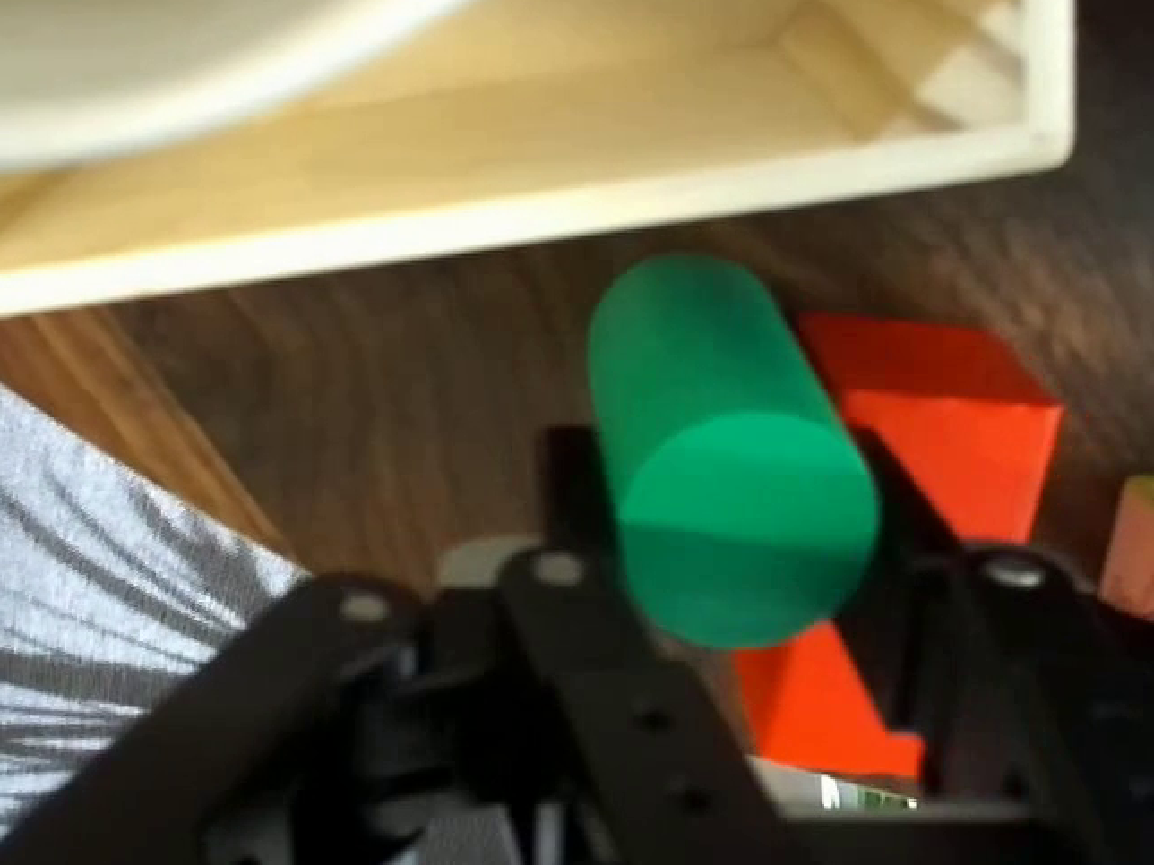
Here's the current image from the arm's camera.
Q: Jaw opening for the green cylinder at [737, 475]? Tell me briefly.
A: Roughly 0.026 m.
Q: Report the point-to-point distance between the red block at [929, 385] and the green cylinder at [737, 475]. Tell me briefly.
A: I'd say 0.041 m.
Q: Find the depth of the green cylinder at [737, 475]. Tell me briefly.
A: I'd say 0.142 m.
